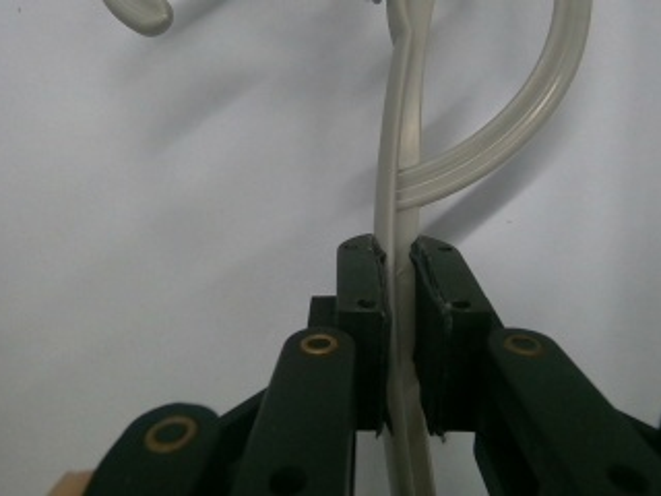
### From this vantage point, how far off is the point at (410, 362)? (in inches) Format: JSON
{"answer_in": 3.5}

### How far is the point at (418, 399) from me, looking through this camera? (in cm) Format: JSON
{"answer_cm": 8.8}

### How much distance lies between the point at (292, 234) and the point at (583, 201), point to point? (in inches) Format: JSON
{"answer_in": 3.4}

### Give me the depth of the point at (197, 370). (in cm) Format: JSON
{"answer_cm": 12.2}

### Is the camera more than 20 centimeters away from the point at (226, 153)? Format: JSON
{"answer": false}

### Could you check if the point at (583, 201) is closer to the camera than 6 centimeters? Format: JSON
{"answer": false}

